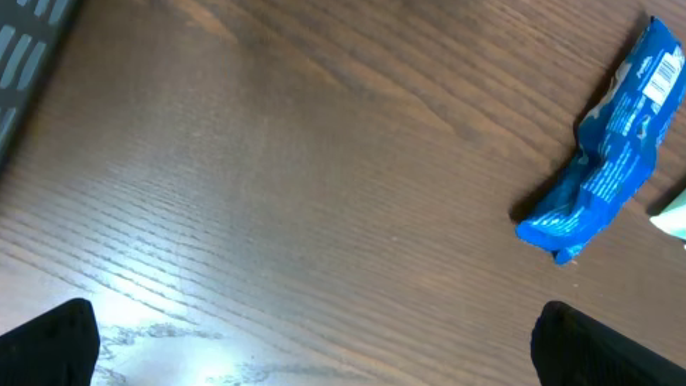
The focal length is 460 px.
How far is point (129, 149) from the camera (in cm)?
28.2
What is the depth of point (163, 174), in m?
0.29
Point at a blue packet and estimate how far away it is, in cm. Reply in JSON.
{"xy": [624, 126], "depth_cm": 29.9}
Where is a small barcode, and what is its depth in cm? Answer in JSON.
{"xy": [658, 86], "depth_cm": 30.5}
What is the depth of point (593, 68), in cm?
33.6
